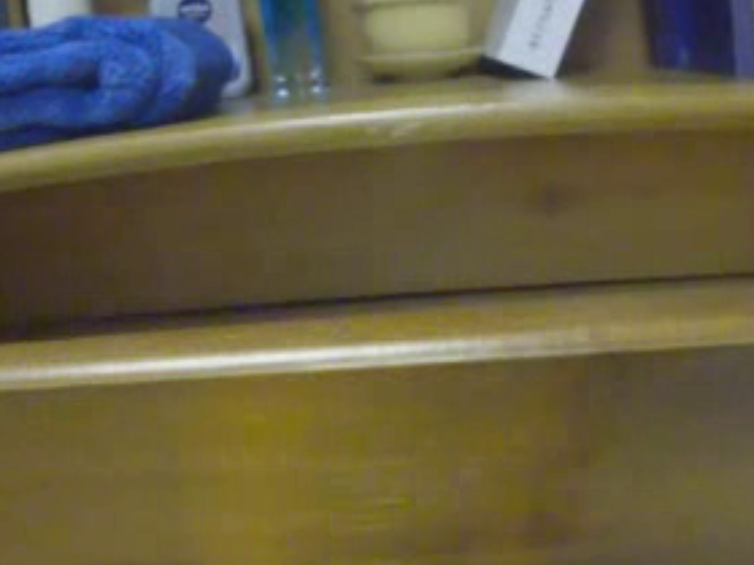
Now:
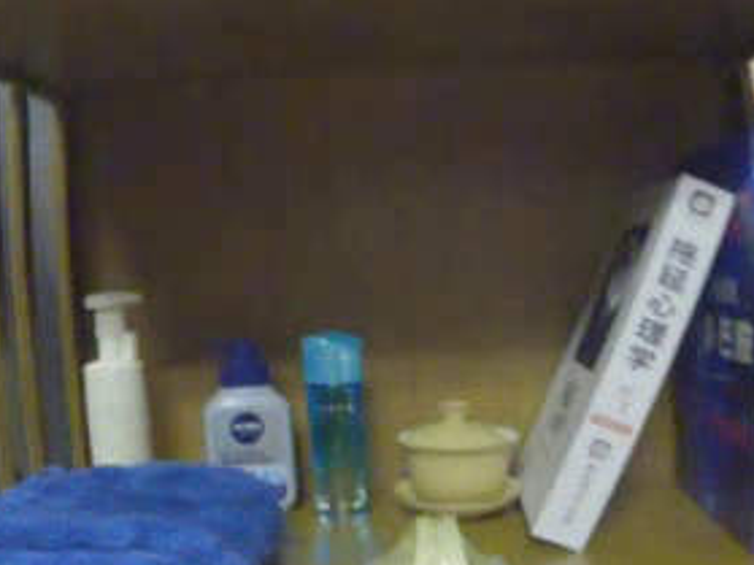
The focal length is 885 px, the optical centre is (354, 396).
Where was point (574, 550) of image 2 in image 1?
[543, 75]
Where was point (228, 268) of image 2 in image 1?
out of view
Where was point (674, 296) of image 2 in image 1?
out of view
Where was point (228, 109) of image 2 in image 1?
out of view
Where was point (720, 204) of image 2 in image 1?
out of view
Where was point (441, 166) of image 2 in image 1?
out of view
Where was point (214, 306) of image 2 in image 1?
out of view
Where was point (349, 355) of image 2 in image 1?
out of view
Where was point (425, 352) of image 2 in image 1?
out of view
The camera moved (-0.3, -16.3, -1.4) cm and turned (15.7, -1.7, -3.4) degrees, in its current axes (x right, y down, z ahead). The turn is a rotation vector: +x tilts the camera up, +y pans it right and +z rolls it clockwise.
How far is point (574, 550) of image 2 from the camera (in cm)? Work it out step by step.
In image 1: (543, 75)
Lens distortion: too large to triangulate
Depth by eye ≈ 50.2 cm
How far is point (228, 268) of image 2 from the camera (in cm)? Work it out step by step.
In image 1: out of view, so can't triangulate
Depth by eye ≈ 67.3 cm
